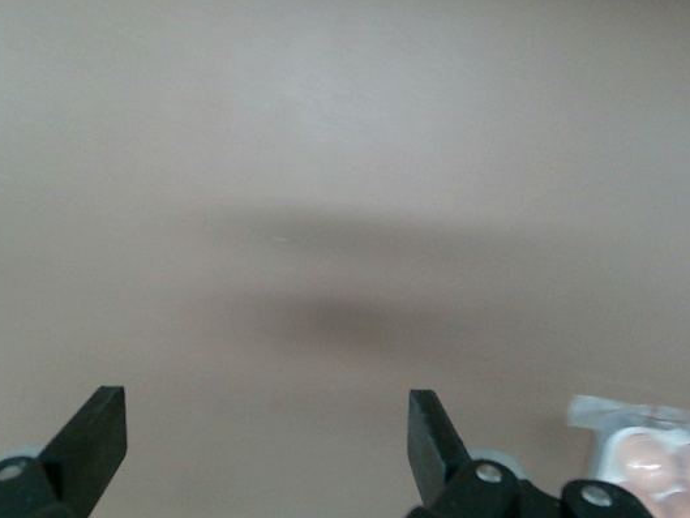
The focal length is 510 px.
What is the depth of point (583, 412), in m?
0.463
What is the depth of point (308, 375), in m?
0.484
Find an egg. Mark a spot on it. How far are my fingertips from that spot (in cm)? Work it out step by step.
Where the fingertips would meet: at (268, 401), depth ≈ 16.4 cm
Egg: at (645, 462), depth ≈ 42.0 cm
Ahead = object depth − fingertip depth = 42.0 − 16.4 = 25.6 cm
Right of the fingertips ≈ 30.0 cm
Down from the fingertips ≈ 14.9 cm
Total distance = √(ahead² + right² + down²) = √(25.6² + 30.0² + 14.9²) = 42.2 cm
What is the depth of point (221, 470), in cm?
50.6
